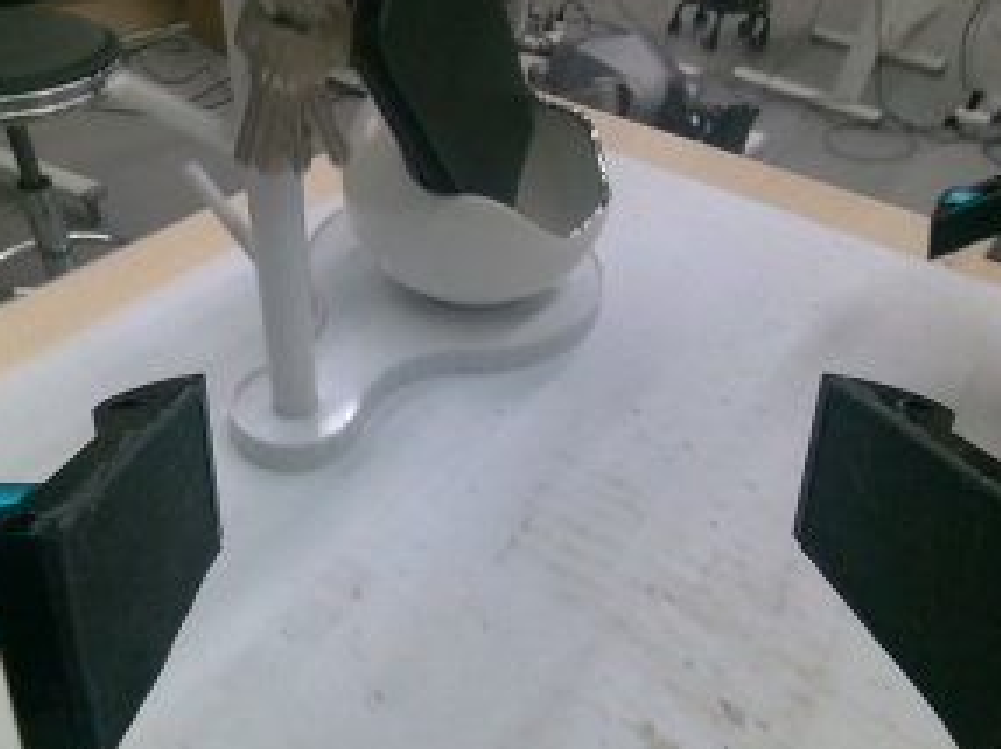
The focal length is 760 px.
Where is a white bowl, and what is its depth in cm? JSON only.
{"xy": [481, 253], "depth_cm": 34.4}
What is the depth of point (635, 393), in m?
0.377
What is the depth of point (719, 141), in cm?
182.1
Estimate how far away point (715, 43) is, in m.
2.665
